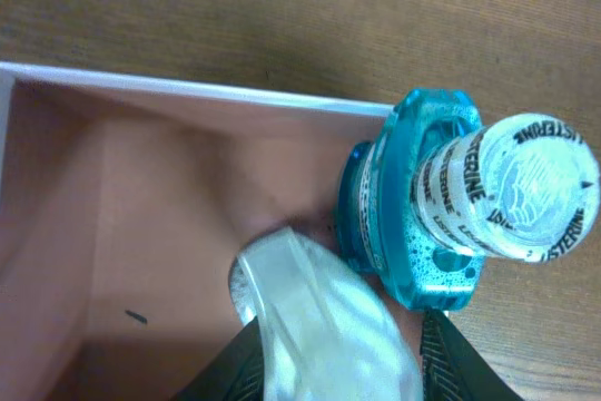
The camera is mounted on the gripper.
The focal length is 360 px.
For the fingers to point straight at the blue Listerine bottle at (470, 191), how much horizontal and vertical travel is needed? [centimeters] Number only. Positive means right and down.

[2.8, -4.2]

